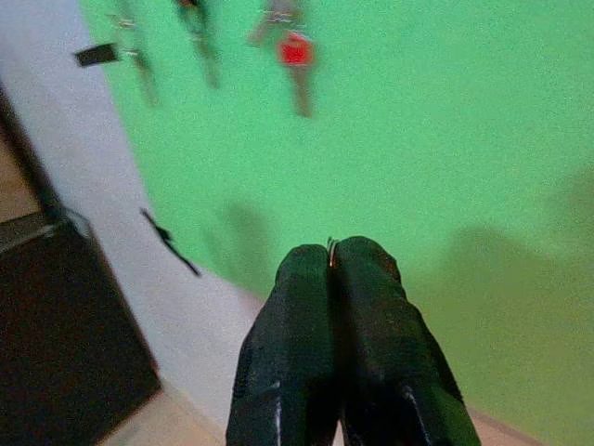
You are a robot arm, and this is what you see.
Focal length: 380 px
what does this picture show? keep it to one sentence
it's a blurry view from a gripper facing a green surface with some keys hanging on it.

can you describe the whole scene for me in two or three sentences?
a dark two-fingered gripper points toward a bright green surface, with a few keys hanging near the top, one of them with a red head. to the left there's a pale wall with a thin black strip on it and a big dark boxy object in the lower corner. the picture is tilted and a bit blurry.

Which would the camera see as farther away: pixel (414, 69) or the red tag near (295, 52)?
the red tag near (295, 52)

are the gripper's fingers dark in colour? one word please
yes

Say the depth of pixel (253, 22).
24.0 cm

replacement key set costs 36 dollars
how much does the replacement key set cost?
36 dollars

